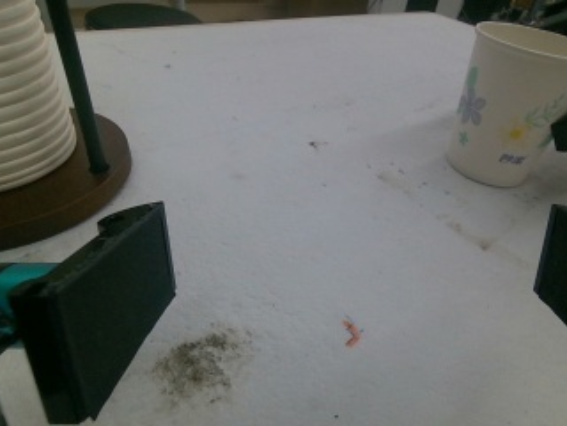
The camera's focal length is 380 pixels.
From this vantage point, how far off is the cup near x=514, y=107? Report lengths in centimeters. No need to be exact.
About 20 cm.
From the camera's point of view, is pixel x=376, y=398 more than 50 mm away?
Yes
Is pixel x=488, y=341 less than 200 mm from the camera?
Yes
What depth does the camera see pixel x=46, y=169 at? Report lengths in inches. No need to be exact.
It's about 7 in away.
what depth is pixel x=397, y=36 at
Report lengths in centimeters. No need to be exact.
Close to 48 cm.
